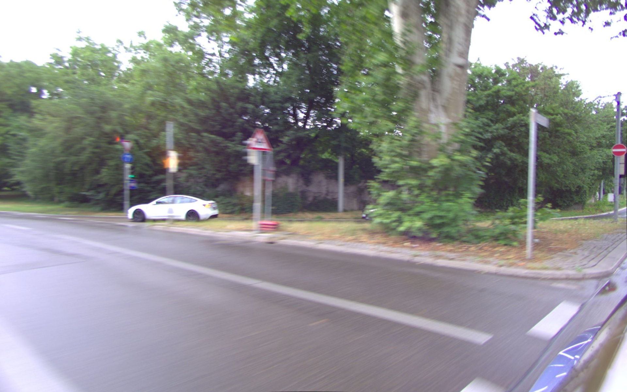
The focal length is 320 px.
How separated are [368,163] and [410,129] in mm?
16859

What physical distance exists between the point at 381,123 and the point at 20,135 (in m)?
33.4

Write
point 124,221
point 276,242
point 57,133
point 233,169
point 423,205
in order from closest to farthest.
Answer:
point 423,205, point 276,242, point 124,221, point 233,169, point 57,133

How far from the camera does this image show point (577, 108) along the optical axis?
26.1 metres

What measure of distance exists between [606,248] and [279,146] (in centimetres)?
1579

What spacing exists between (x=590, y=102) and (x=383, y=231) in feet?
89.5

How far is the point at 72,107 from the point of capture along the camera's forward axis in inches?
987

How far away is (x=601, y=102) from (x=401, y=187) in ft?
89.6

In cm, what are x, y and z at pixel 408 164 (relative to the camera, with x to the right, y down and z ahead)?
(285, -76, 929)

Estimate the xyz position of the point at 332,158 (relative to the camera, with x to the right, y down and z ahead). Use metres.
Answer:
(1.89, -2.62, 26.23)

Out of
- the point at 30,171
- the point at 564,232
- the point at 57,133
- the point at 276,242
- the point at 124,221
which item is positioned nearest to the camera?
the point at 276,242

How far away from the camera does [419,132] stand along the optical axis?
8651 mm

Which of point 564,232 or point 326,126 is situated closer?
point 564,232

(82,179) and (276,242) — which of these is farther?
(82,179)

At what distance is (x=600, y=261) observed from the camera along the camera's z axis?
6453mm

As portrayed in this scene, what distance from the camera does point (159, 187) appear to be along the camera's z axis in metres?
23.0

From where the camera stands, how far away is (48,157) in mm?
23065

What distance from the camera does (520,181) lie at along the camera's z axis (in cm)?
2287

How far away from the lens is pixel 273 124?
2057 centimetres

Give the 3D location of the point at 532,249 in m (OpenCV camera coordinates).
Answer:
(5.33, 1.32, 7.74)

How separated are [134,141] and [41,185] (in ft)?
21.9

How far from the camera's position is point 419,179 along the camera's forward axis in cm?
888
